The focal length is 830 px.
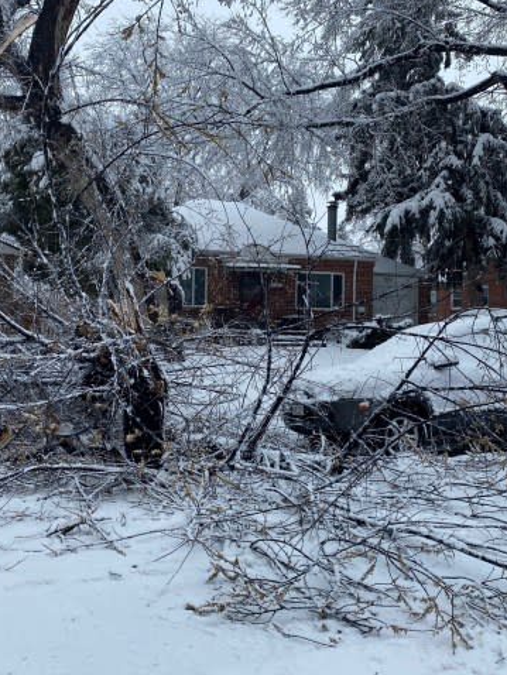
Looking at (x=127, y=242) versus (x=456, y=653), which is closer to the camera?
(x=456, y=653)

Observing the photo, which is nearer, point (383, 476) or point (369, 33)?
point (383, 476)

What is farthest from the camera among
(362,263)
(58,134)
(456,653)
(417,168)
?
(362,263)

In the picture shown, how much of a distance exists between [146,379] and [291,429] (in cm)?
135

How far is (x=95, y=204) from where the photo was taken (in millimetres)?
8225

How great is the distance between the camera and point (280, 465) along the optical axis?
232 inches

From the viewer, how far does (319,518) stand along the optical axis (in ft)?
15.6

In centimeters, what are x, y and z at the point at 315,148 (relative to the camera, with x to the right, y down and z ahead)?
(112, -340, 1480)

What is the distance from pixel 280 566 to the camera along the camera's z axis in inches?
174

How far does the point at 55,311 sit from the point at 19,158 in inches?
261

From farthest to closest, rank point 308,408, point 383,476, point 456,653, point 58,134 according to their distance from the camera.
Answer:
1. point 58,134
2. point 308,408
3. point 383,476
4. point 456,653

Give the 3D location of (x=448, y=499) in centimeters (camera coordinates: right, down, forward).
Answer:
(122, 101, 527)

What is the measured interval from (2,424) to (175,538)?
190 cm

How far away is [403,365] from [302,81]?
295 inches

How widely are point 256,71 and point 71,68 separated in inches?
152

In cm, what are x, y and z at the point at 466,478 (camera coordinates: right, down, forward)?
(157, 103, 619)

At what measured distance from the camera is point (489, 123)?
76.7 feet

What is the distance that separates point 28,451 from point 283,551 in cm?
224

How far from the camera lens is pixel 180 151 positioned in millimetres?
9635

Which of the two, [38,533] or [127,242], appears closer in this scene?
[38,533]

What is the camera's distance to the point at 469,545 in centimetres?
456

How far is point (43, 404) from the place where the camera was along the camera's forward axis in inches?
227

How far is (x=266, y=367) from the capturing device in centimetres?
606
